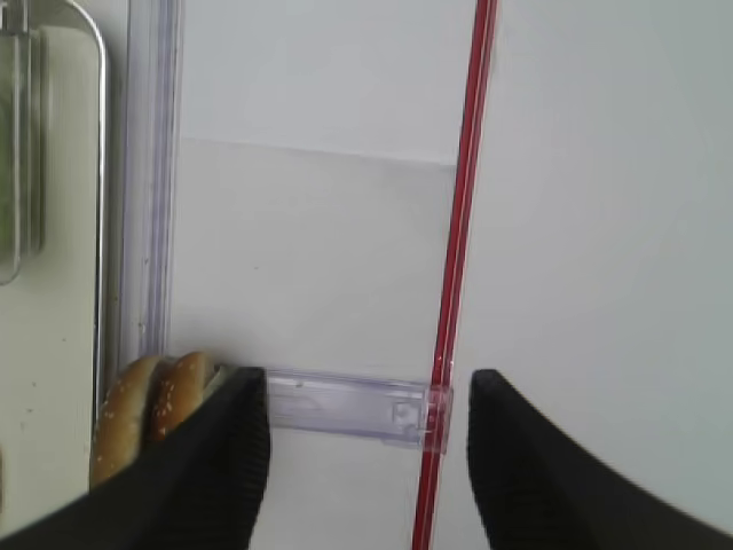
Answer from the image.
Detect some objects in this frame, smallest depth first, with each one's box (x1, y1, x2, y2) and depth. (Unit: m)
1. brown bread bun: [89, 356, 161, 488], 0.242 m
2. brown bread bun: [149, 352, 228, 441], 0.258 m
3. clear plastic container: [0, 0, 40, 285], 0.276 m
4. clear plastic container: [118, 0, 494, 550], 0.305 m
5. metal tray: [0, 0, 110, 536], 0.317 m

